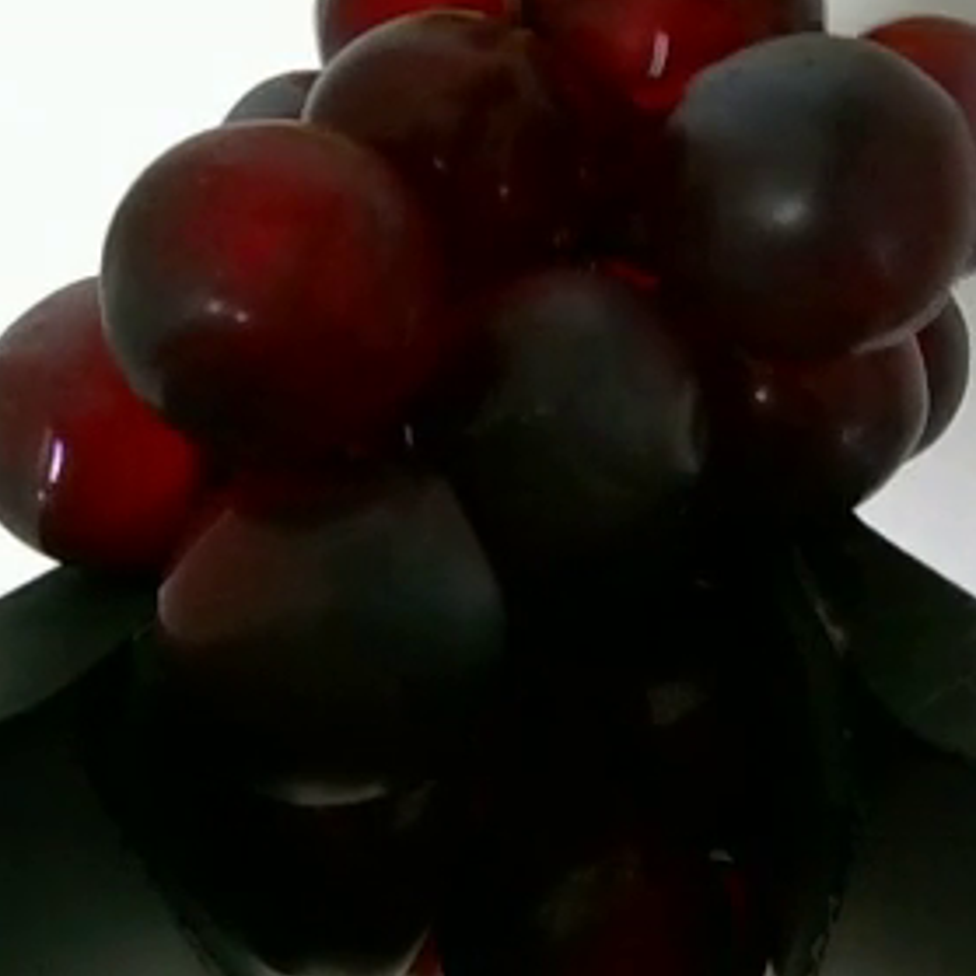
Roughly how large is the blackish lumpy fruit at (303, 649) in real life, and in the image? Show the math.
True span ≈ 2.2 cm
Endpoints: (175, 685), (502, 595)
Span in pixels = √((502 - 175)² + (685 - 595)²) = 339 px
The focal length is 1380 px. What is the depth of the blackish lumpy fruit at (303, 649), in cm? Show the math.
Distance from the camera = focal length × true span / span in pixels = 1380 × 2.2 / 339 = 9.0 cm
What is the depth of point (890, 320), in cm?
9.9
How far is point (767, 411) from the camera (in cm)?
10.4
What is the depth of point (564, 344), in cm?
9.6
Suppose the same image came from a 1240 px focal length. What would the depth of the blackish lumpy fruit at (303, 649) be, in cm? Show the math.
Distance from the camera = focal length × true span / span in pixels = 1240 × 2.2 / 339 = 8.0 cm
